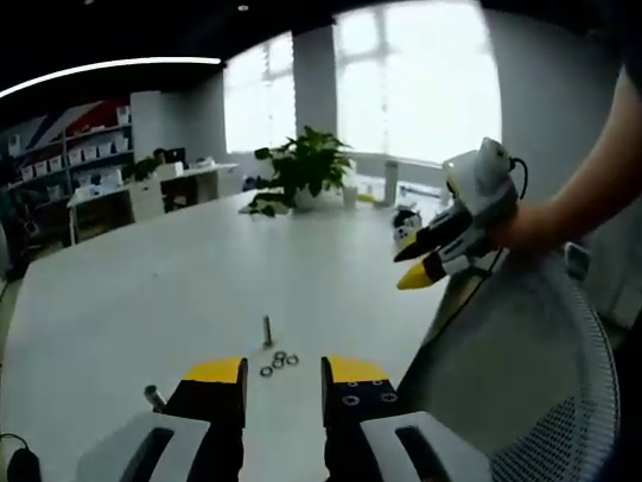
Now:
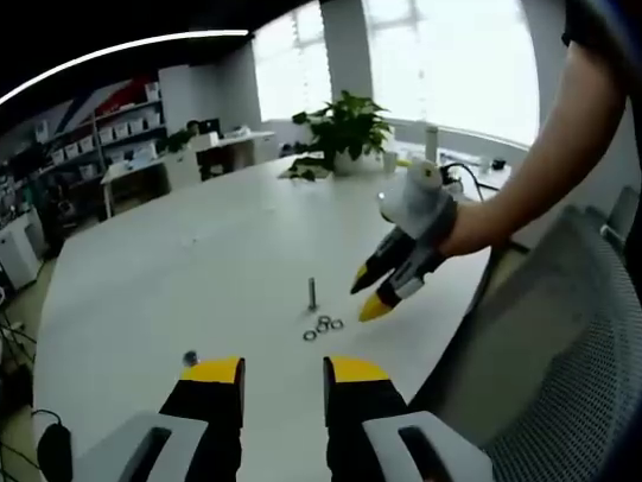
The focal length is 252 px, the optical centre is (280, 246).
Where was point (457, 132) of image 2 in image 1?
[419, 164]
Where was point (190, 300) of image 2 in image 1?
[151, 334]
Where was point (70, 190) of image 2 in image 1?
[36, 211]
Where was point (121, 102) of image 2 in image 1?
[92, 124]
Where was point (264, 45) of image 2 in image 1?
[234, 75]
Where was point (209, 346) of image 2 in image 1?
[168, 378]
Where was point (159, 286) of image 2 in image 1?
[121, 319]
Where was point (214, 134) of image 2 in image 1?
[179, 164]
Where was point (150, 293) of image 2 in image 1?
[112, 325]
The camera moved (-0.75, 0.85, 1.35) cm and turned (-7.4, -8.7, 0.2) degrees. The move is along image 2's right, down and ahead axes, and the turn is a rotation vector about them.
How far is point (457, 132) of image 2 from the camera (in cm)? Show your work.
Match in image 1: (419, 164)
Lens distortion: too large to triangulate
Estimated depth ≈ 167.4 cm
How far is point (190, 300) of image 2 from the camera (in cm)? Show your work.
Match in image 1: (151, 334)
Lens distortion: too large to triangulate
Estimated depth ≈ 42.8 cm
